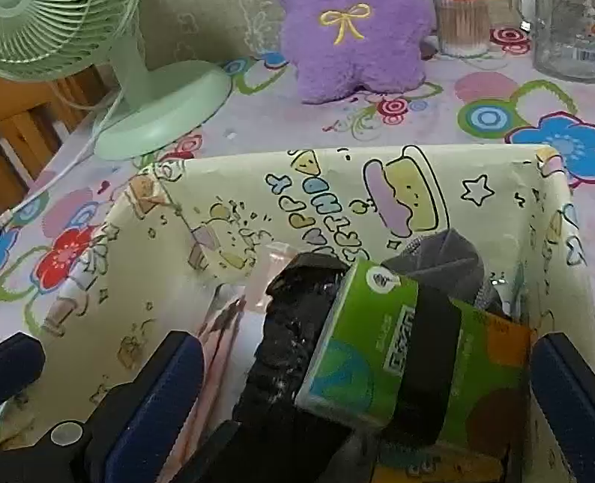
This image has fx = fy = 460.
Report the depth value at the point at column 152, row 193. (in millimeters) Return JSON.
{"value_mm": 225}
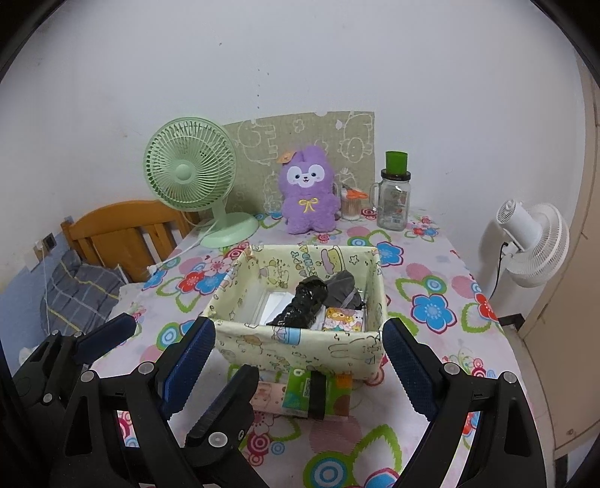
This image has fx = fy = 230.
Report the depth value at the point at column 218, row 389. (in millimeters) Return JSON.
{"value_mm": 257}
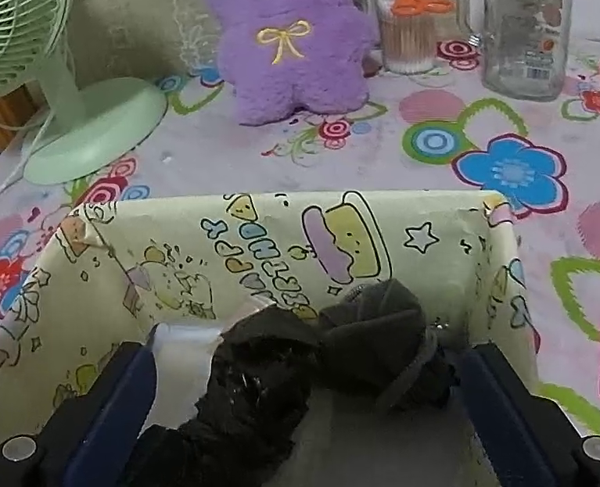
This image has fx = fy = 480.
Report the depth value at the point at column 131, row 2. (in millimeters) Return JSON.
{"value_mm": 473}
